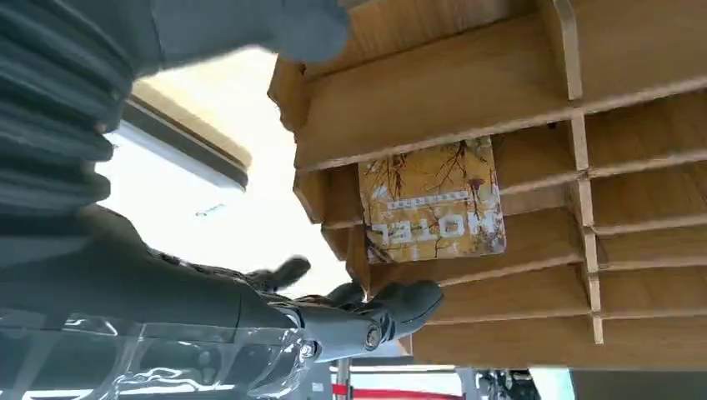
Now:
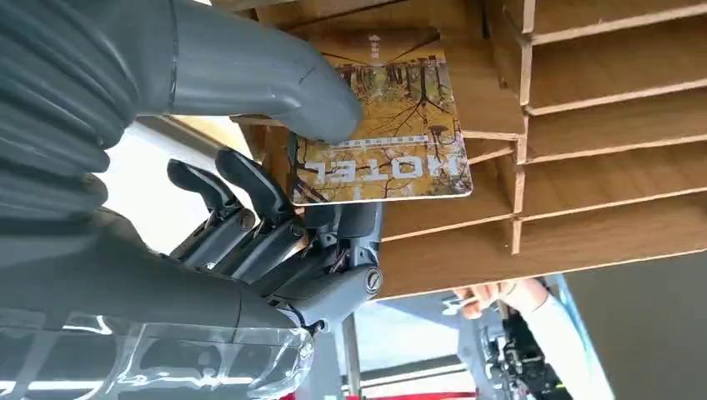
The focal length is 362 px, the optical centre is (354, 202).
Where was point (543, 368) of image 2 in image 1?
[532, 389]
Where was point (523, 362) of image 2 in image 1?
[514, 379]
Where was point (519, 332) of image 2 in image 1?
hidden
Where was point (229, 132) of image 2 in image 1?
[239, 145]
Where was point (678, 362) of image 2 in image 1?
out of view
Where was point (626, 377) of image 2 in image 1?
out of view
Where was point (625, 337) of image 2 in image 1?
out of view
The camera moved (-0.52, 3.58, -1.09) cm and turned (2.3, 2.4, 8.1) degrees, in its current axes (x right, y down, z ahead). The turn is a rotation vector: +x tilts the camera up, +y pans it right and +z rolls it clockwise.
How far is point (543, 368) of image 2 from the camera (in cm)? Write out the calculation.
Same point in image 1: (532, 389)
Lens distortion: small
With the camera's turn undone = (532, 389) rotated by (-2.3, -2.4, -8.1) degrees = (542, 377)
Disparity in y = 377 - 368 = 9 px, too small to triangulate
Depth by eye ~ 184.2 cm
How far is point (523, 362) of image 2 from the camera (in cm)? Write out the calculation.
Same point in image 1: (514, 379)
Lens distortion: small
With the camera's turn undone = (514, 379) rotated by (-2.3, -2.4, -8.1) degrees = (523, 370)
Disparity in y = 370 - 362 = 8 px, too small to triangulate
Depth by eye ~ 190.7 cm
